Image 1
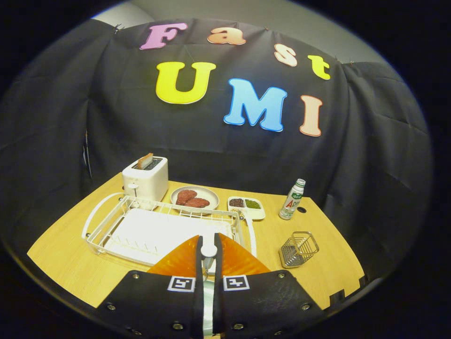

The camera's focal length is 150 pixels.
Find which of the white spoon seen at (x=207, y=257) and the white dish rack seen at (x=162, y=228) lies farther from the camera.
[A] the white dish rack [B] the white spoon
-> [A]
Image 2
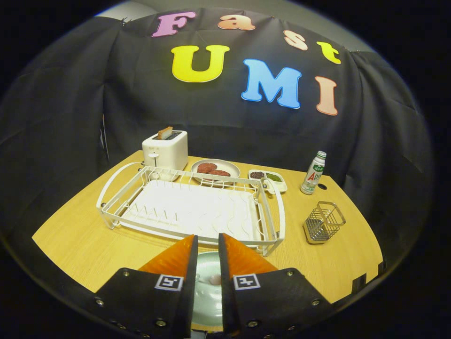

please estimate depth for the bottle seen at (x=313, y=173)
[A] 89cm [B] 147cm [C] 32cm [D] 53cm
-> [D]
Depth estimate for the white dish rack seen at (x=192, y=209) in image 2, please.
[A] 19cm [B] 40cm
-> [B]
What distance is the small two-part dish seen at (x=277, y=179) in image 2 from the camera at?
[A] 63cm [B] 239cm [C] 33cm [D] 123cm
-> [A]
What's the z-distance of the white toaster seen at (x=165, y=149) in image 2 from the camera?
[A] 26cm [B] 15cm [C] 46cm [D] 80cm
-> [C]
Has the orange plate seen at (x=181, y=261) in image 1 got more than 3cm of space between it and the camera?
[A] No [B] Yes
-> [B]
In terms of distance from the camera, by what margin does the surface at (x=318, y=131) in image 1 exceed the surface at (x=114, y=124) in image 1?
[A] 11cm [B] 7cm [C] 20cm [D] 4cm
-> [C]
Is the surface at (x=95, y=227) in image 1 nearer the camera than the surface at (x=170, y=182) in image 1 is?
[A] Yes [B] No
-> [A]
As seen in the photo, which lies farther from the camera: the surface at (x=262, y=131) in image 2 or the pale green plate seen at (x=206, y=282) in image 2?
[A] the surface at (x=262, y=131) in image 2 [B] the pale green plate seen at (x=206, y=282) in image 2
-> [A]
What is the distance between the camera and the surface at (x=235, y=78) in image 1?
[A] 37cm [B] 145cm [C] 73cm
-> [C]
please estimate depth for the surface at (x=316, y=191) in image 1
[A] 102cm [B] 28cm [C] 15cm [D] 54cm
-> [A]
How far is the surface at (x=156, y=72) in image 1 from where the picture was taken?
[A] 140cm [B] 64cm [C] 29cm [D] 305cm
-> [B]
